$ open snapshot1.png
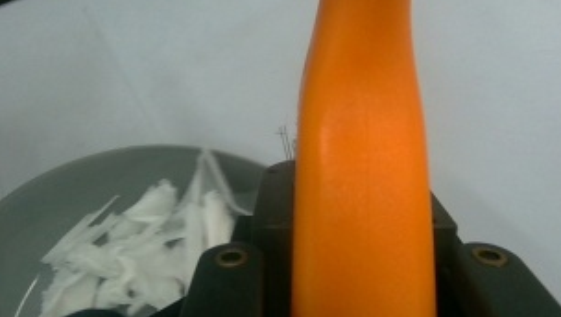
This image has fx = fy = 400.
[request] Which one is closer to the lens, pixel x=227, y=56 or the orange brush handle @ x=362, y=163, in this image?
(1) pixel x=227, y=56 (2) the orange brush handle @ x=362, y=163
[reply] (2)
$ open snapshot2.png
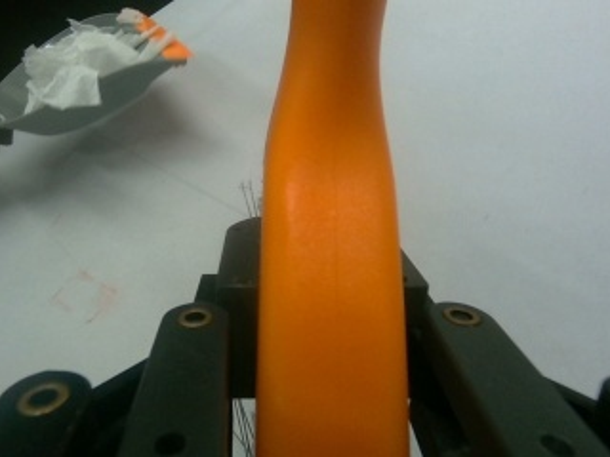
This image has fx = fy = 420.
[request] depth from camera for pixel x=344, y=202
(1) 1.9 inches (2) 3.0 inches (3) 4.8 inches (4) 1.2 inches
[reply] (2)
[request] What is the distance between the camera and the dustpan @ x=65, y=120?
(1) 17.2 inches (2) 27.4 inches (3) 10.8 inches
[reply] (3)
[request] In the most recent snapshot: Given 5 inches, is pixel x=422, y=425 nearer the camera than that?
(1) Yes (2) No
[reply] (1)
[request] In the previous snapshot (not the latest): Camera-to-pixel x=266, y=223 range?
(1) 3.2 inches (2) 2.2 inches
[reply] (1)
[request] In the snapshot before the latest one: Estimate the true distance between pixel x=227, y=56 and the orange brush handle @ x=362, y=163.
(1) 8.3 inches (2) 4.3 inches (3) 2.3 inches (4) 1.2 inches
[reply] (1)
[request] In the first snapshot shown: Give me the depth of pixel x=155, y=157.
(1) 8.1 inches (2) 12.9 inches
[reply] (1)
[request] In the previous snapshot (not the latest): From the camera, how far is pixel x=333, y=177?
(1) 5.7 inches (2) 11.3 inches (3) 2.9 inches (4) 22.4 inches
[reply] (3)
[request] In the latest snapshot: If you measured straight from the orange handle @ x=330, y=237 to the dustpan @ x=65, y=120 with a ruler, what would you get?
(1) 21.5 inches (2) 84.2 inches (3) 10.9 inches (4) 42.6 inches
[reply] (3)
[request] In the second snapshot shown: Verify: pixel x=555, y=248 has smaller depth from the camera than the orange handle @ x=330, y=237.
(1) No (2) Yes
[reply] (1)
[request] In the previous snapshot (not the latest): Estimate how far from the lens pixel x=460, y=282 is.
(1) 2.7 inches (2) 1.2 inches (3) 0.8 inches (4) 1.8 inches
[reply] (1)
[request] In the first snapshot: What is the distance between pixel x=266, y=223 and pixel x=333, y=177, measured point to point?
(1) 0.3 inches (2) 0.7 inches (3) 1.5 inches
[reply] (2)
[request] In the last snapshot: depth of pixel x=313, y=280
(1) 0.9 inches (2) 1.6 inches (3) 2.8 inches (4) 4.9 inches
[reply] (3)
